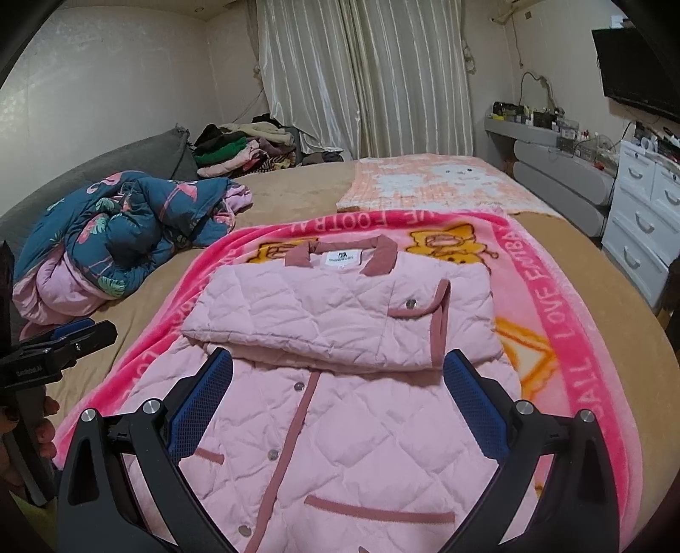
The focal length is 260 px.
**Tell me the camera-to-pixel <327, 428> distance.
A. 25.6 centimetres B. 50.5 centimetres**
A

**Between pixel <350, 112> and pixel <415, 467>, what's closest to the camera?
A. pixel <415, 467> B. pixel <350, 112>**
A

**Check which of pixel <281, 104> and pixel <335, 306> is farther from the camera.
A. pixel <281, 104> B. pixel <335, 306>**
A

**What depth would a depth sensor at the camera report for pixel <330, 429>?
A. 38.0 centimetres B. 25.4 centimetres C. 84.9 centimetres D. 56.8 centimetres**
B

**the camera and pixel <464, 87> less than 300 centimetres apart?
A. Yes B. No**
A

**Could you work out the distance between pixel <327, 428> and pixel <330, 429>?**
0.4 centimetres

